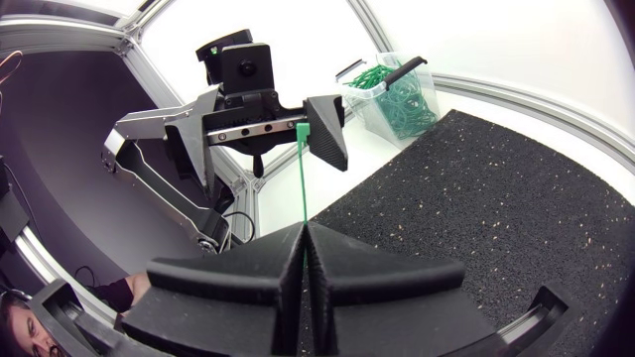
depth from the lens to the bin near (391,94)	0.421 m
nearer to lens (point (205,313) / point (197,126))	Point (205,313)
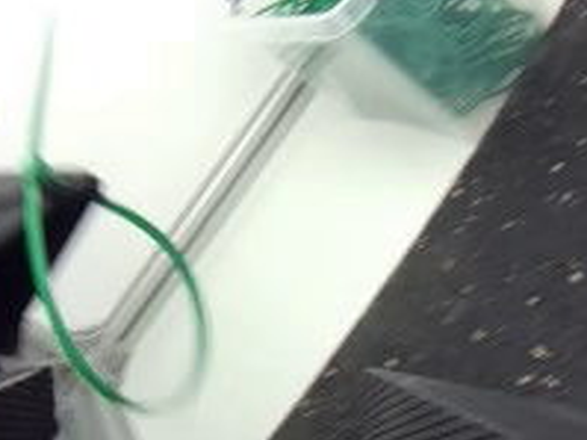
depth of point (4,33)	0.707 m
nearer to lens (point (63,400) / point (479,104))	Point (479,104)
